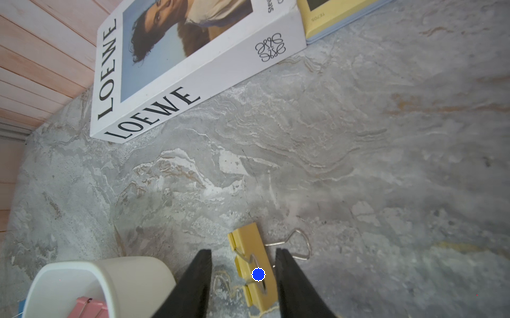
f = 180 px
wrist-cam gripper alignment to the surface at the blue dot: Right by 0.009 metres / down by 0.038 metres
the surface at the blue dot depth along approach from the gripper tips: 0.015 metres
